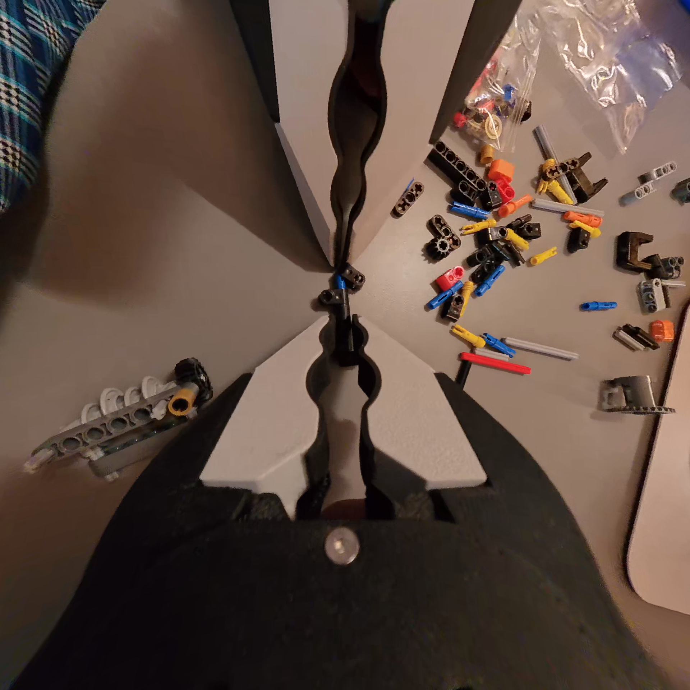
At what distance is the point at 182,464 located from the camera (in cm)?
6.6

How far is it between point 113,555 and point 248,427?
3.3cm

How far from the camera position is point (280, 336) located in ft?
0.49

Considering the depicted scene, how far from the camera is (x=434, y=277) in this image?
0.558 ft

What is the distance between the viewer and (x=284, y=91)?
0.10 meters

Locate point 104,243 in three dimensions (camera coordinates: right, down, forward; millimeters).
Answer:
(-110, -46, 133)

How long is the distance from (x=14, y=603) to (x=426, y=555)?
18.2 centimetres

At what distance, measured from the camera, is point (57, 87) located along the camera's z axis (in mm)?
130

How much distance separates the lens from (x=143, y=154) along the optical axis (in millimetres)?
137

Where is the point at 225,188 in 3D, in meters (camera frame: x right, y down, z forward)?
(-0.060, -0.079, 0.146)

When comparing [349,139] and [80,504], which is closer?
[80,504]

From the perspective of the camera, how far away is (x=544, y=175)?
18.2cm

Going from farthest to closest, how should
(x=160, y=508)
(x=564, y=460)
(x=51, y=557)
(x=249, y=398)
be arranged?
(x=564, y=460), (x=51, y=557), (x=249, y=398), (x=160, y=508)

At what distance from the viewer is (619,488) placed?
0.640ft

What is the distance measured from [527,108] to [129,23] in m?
0.22

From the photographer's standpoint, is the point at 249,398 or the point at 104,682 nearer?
the point at 104,682

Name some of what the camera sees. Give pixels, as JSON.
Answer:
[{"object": "black stem", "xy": [345, 336]}]

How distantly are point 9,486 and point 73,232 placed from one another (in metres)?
0.11
